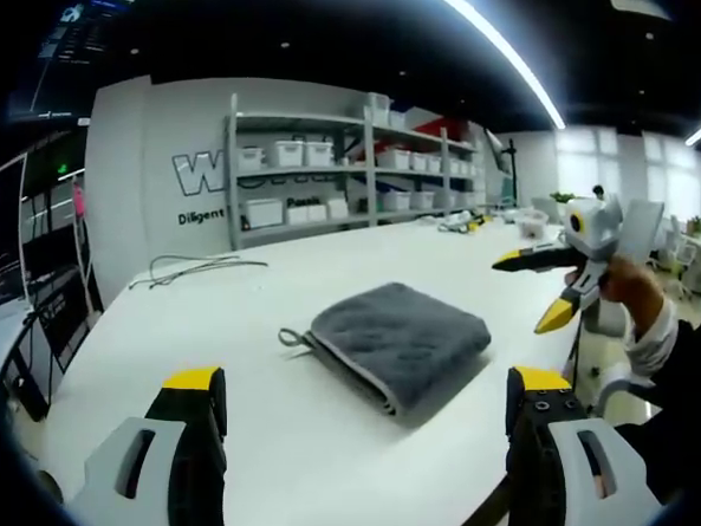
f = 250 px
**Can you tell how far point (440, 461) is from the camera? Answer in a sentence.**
Looking through the camera, point (440, 461) is about 151 mm away.

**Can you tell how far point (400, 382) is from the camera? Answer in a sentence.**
Looking through the camera, point (400, 382) is about 200 mm away.

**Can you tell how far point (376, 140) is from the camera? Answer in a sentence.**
Looking through the camera, point (376, 140) is about 3334 mm away.

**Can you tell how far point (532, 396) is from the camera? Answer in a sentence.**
Looking through the camera, point (532, 396) is about 64 mm away.

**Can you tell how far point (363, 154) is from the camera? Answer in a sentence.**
Looking through the camera, point (363, 154) is about 3326 mm away.

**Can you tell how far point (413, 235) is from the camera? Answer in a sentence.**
Looking through the camera, point (413, 235) is about 1171 mm away.

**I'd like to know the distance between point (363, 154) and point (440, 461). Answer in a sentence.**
Point (440, 461) lies at a distance from point (363, 154) of about 3603 mm.

